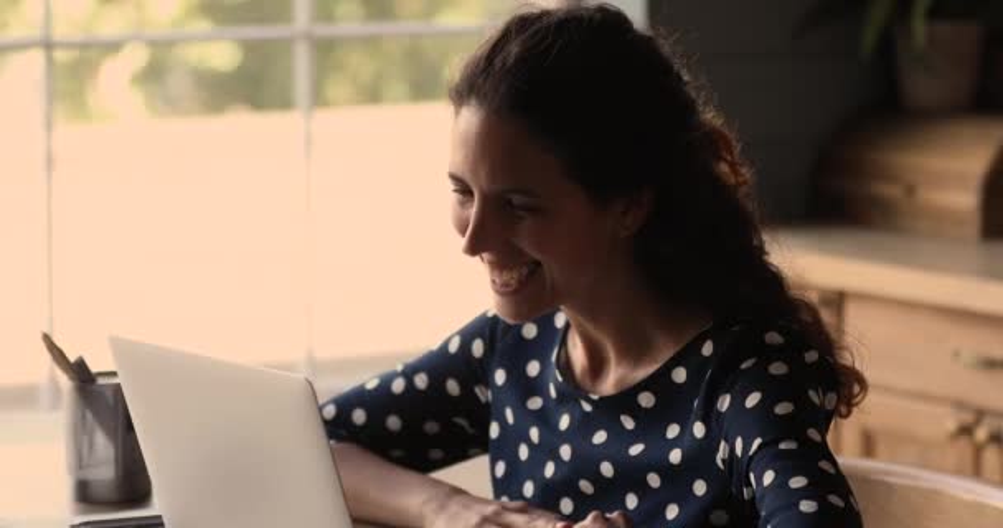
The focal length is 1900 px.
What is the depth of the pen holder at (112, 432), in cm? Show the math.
Endpoints: (99, 371), (115, 507)
Actual size ≈ 14.0 cm
Apparent size = sqrt((115 - 99)^2 + (507 - 371)^2) = 137 px
Depth = focal length * actual size / apparent size = 1900 * 14.0 / 137 = 194.2 cm
